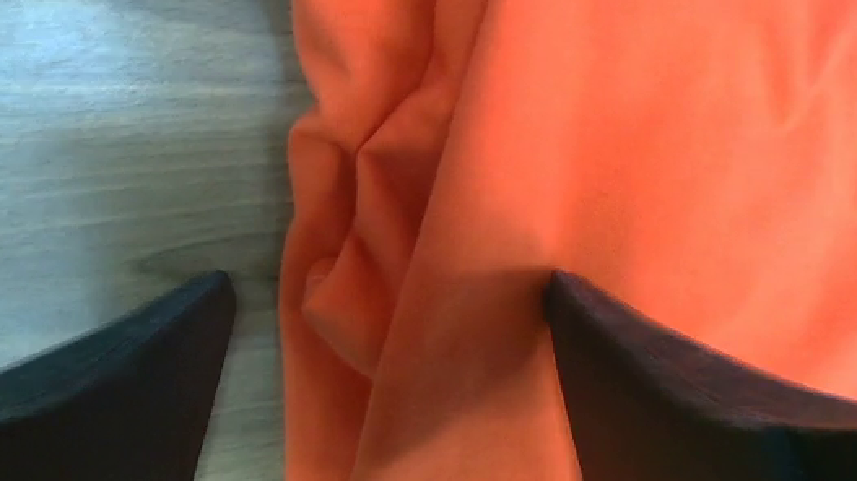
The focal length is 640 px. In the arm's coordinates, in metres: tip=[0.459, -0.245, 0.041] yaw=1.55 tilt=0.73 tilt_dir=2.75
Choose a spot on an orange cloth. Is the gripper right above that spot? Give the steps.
Orange cloth: at (628, 59)
Spot straight below the gripper: (389, 283)
Error right in the picture ≈ 0.056 m
Error up in the picture ≈ 0.051 m
Picture right, in the arm's axes = (cos(yaw), sin(yaw)) = (cos(1.55), sin(1.55)) = (0.021, 1.000)
Picture up, in the arm's axes = (-sin(yaw), cos(yaw)) = (-1.000, 0.021)
Move = error right × picture right + error up × picture up = 0.056 × (0.021, 1.000) + 0.051 × (-1.000, 0.021) = (-0.050, 0.057) m
New position = tip + move = (0.459, -0.245) + (-0.050, 0.057) = (0.409, -0.188) m
Length of the move = √((-0.050)² + 0.057²) = 0.076 m
Lined up (within 0.02 m)? 0.076 ≥ 0.02, so no
